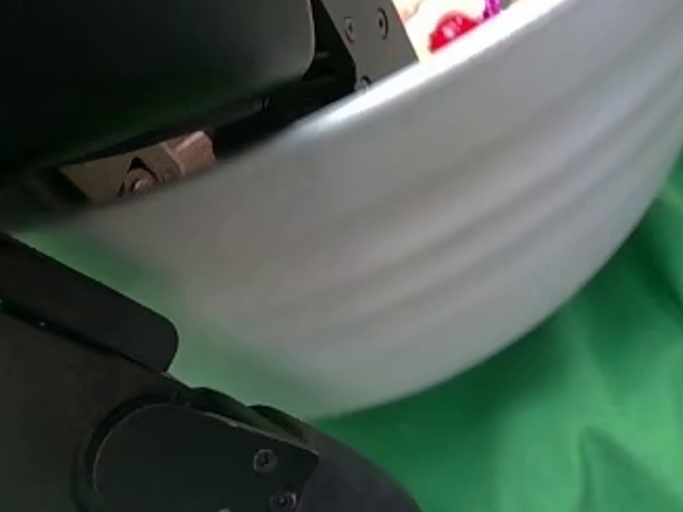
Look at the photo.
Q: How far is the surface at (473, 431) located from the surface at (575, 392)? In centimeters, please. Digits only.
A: 2.3
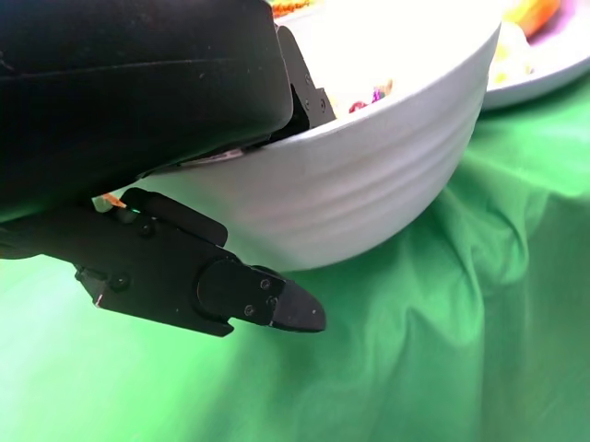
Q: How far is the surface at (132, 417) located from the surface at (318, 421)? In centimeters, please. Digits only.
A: 8.7
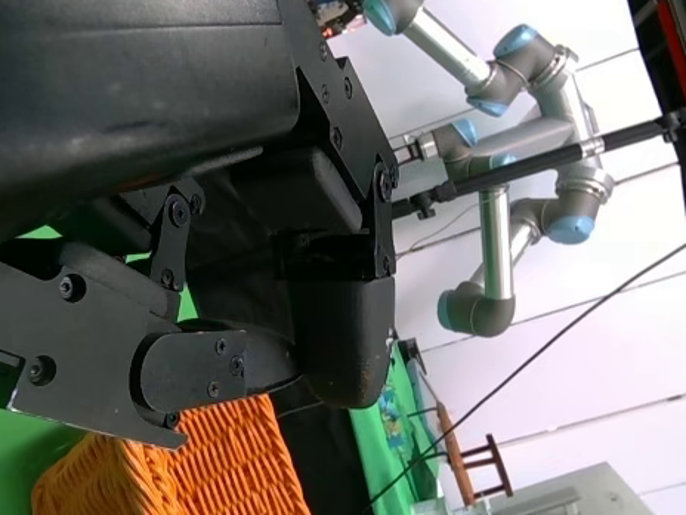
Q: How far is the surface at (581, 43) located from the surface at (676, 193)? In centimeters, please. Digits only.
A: 55.3
